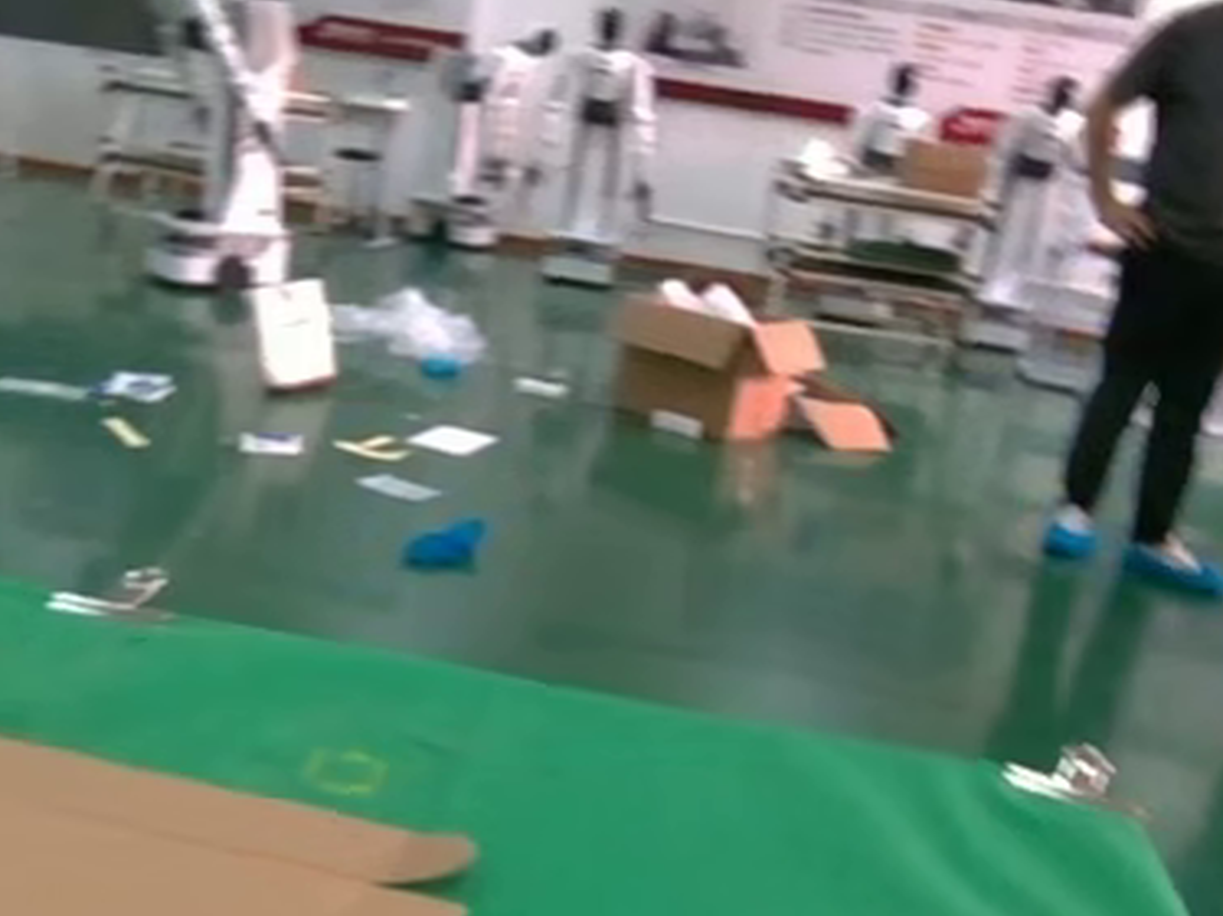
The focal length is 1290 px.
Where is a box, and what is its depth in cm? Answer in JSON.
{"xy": [707, 374], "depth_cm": 429.6}
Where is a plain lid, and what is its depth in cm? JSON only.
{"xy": [125, 914], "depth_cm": 48.1}
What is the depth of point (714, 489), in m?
3.881
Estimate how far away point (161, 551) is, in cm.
284.2
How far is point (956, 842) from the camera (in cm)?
68.4
